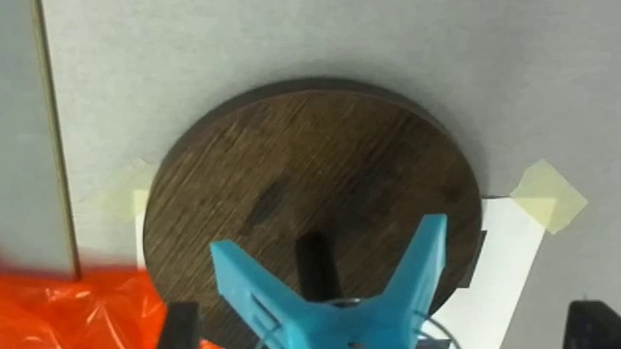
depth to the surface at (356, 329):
19.7 cm.
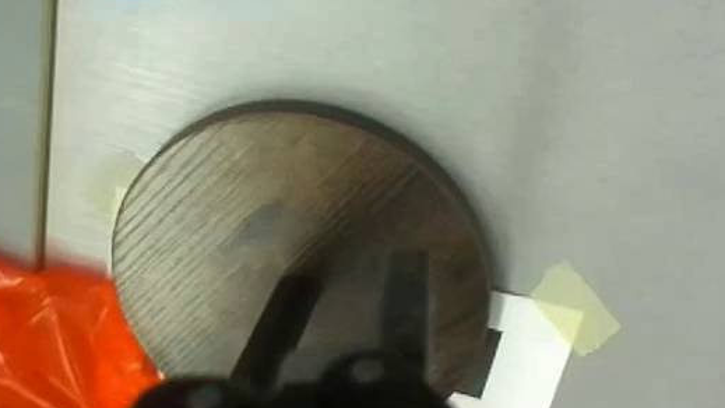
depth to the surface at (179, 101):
44.3 cm.
